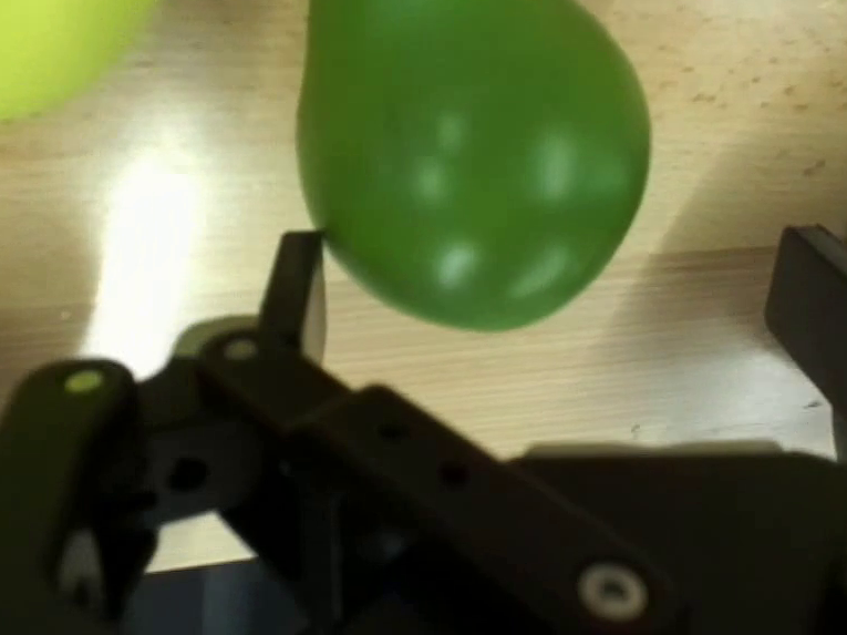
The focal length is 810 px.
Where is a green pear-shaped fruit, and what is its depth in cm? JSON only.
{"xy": [475, 134], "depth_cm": 12.2}
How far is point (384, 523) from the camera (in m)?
0.08
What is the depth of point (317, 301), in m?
0.13
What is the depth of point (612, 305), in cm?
22.0
